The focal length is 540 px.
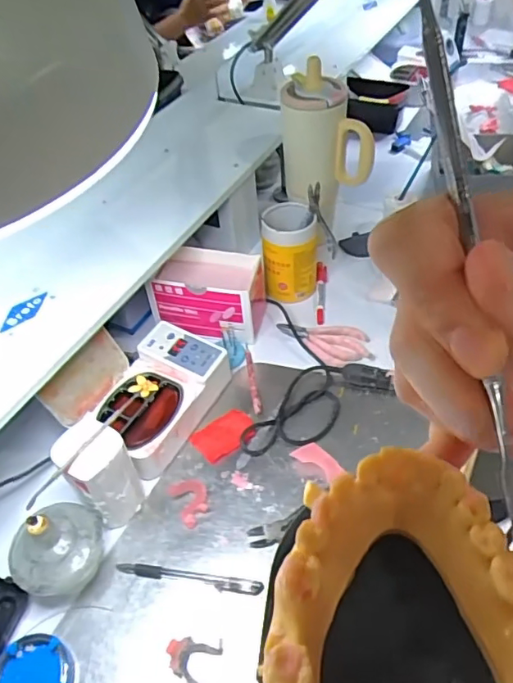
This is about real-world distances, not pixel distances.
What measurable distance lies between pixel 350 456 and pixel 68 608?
349 mm

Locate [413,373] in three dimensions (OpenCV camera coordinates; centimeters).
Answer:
(4.3, 0.9, 14.7)

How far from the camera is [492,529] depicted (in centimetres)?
13.4

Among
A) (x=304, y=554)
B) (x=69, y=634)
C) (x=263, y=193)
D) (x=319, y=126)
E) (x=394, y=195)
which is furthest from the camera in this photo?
(x=263, y=193)

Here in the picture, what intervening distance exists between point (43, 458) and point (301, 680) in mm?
646

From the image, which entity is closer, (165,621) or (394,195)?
(165,621)

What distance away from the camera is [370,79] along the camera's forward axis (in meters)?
1.238

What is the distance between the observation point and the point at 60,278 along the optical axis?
0.648 meters

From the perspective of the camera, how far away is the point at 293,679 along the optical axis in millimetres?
117

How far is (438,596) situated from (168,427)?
52.2 cm

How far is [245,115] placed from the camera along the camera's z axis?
0.953m

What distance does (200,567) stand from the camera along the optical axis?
0.577 meters

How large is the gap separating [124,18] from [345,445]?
526mm

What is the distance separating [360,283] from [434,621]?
74.4cm

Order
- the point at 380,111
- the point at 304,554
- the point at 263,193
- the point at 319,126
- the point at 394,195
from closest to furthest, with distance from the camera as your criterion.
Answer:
the point at 304,554
the point at 319,126
the point at 394,195
the point at 263,193
the point at 380,111

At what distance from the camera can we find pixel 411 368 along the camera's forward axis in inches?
5.77

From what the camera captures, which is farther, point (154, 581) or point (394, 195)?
point (394, 195)

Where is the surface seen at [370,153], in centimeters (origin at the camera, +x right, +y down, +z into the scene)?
(17.5, -28.8, 82.2)

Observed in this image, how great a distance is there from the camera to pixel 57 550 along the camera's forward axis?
53.8cm

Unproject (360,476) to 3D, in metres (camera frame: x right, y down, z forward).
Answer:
(0.028, 0.037, 0.146)

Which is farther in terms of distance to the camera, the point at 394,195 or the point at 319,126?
the point at 394,195

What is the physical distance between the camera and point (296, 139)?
78.1 centimetres

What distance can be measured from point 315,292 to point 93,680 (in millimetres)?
584
